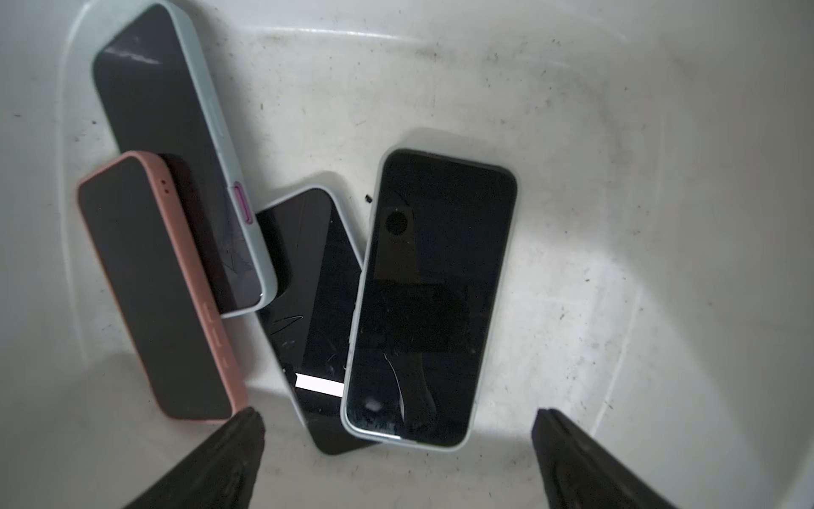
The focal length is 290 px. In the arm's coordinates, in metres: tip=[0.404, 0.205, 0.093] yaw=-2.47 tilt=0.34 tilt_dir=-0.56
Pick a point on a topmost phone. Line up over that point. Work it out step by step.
Topmost phone: pixel (427, 300)
Spot straight below the gripper: (412, 339)
Offset right in the picture ≈ 0.008 m
Offset up in the picture ≈ 0.021 m
Picture right, in the arm's axes = (cos(yaw), sin(yaw)) = (cos(-2.47), sin(-2.47)) = (-0.783, -0.622)
Picture up, in the arm's axes = (-sin(yaw), cos(yaw)) = (0.622, -0.783)
Move = offset right × picture right + offset up × picture up = 0.008 × (-0.783, -0.622) + 0.021 × (0.622, -0.783) = (0.007, -0.021) m
Goal = tip + move = (0.404, 0.205) + (0.007, -0.021) = (0.411, 0.184) m
Length of the move = √(0.007² + (-0.021)²) = 0.022 m
Lined up before the move (within 0.02 m)? 0.022 ≥ 0.02, so no
